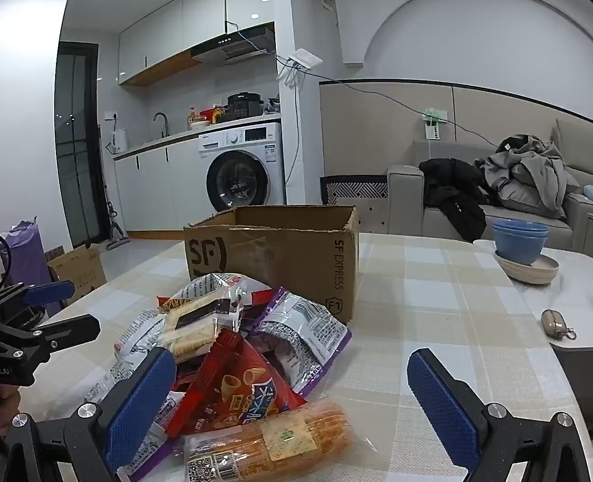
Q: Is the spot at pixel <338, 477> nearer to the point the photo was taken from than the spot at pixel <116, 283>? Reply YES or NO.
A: YES
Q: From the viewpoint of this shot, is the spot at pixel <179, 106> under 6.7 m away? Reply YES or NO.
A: YES
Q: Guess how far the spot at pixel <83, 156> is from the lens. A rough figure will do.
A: About 2.3 m
